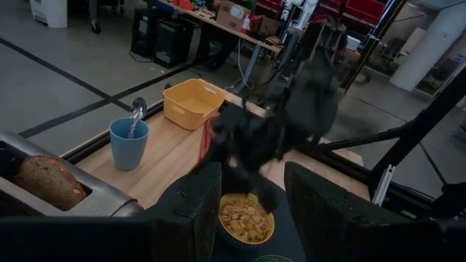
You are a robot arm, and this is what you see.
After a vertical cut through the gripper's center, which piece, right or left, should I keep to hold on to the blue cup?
Left.
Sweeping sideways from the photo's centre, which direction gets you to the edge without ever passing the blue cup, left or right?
Right.
